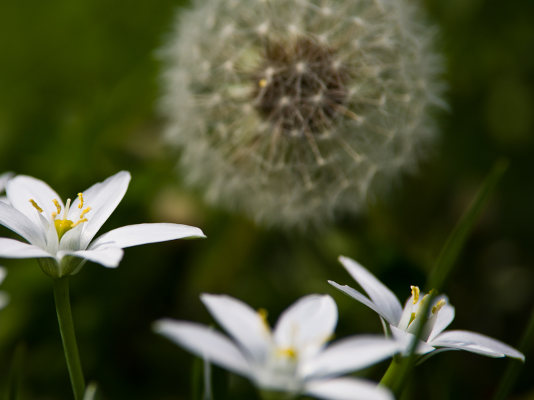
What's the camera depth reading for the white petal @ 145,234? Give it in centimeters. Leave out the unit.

10.3

